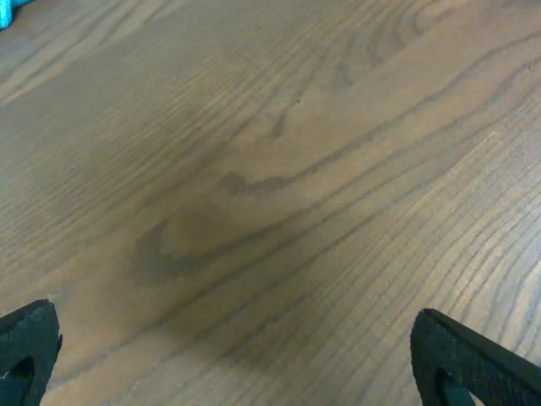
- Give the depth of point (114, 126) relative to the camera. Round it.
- 27 cm.
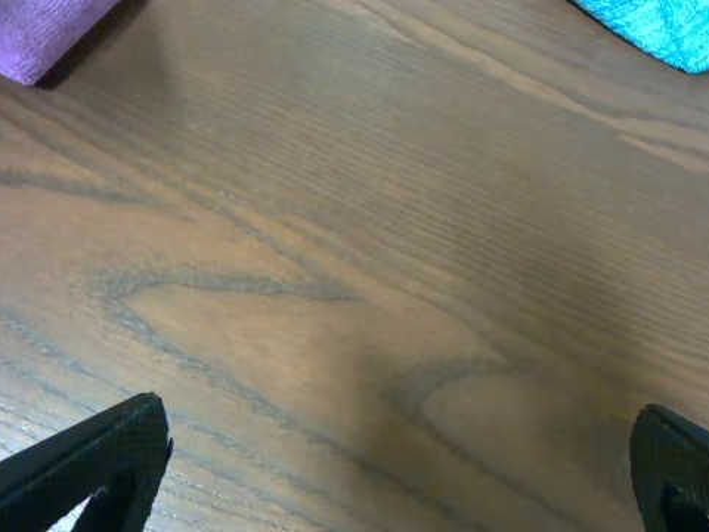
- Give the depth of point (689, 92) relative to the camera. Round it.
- 33 cm.
